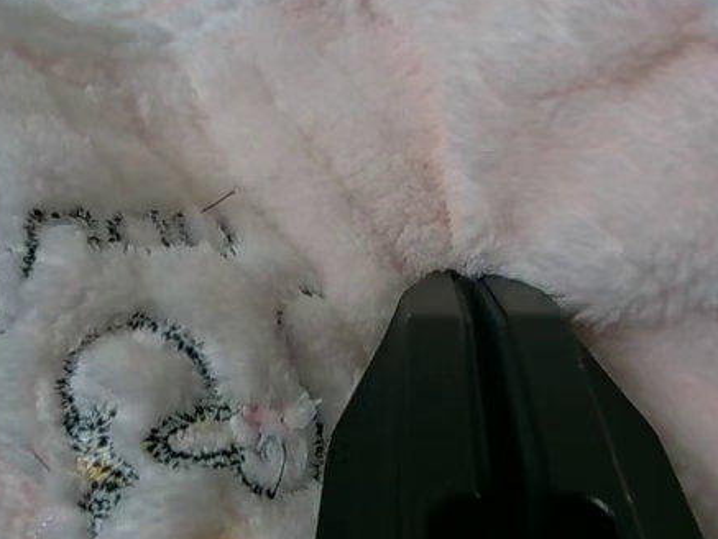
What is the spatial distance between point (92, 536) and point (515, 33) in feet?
0.27

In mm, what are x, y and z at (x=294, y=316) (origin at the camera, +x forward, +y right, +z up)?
(90, -9, -6)

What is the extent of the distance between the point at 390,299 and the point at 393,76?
0.04 metres

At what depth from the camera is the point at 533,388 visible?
0.07 metres

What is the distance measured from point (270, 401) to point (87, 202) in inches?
1.35

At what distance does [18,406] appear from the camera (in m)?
0.08

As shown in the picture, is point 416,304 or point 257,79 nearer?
point 416,304

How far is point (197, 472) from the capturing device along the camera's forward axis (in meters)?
0.07

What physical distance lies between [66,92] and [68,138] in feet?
0.04

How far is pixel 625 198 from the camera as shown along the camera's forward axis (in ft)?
0.27

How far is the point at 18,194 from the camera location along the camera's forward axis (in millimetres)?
82

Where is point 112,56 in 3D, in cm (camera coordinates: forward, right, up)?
(10.7, -4.0, 3.5)

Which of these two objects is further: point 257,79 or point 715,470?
point 257,79

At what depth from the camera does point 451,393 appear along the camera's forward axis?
0.07 meters

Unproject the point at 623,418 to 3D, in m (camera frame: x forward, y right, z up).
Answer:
(0.067, 0.027, -0.015)

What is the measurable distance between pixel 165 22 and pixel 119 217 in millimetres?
48

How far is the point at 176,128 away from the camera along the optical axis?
0.347 feet

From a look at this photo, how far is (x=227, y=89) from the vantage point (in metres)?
0.11

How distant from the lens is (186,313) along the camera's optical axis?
0.262ft
